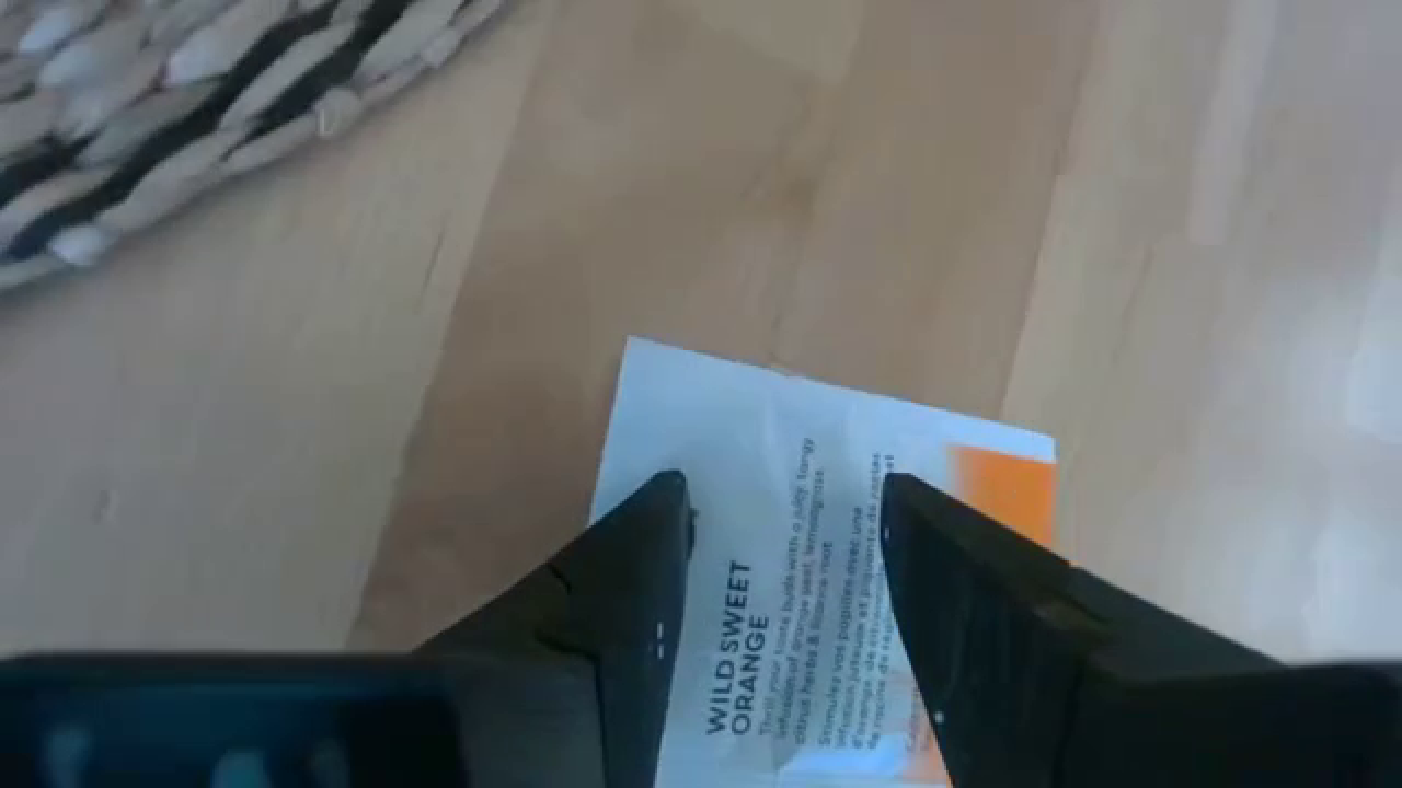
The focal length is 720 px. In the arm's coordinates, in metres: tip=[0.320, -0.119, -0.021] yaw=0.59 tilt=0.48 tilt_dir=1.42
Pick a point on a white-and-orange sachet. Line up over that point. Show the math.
White-and-orange sachet: pixel (822, 537)
Spot straight below the gripper: (769, 515)
Error right in the image: about 0.007 m
Error up in the image: about -0.002 m
Image right, in the arm's axes = (cos(yaw), sin(yaw)) = (cos(0.59), sin(0.59)) = (0.831, 0.556)
Image up, in the arm's axes = (-sin(yaw), cos(yaw)) = (-0.556, 0.831)
Move = error right * image right + error up * image up = 0.007 * (0.831, 0.556) + (-0.002) * (-0.556, 0.831) = (0.007, 0.002) m
Target = tip + move = (0.320, -0.119) + (0.007, 0.002) = (0.327, -0.117) m
Length of the move = sqrt(0.007^2 + 0.002^2) = 0.007 m
Lined up before moving (within 0.02 m)? 0.007 < 0.02, so yes
